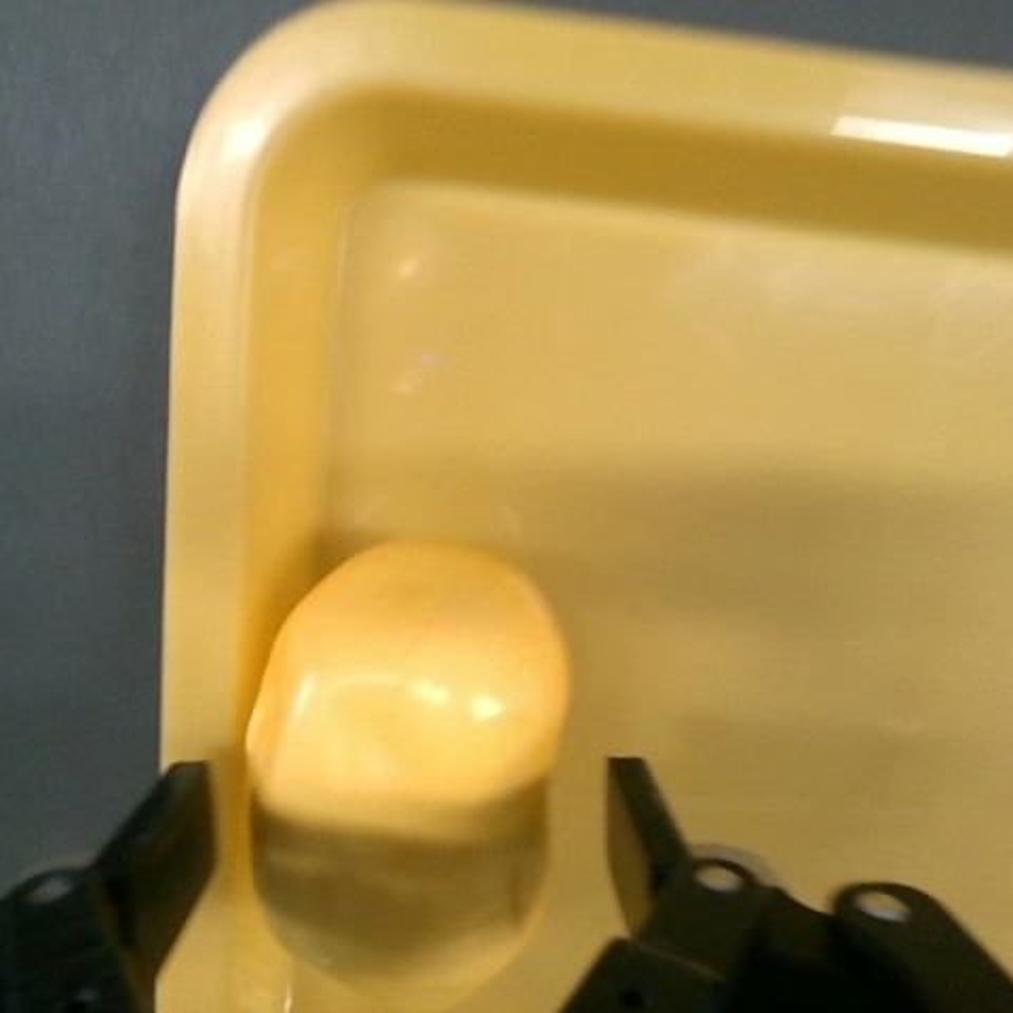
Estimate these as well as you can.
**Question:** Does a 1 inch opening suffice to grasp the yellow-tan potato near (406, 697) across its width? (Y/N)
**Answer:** N

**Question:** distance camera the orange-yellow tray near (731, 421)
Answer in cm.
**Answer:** about 17.8 centimeters

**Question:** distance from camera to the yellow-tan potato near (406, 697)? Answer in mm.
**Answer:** about 137 millimeters

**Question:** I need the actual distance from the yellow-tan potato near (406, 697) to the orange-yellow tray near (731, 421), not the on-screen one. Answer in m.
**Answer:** about 0.094 meters

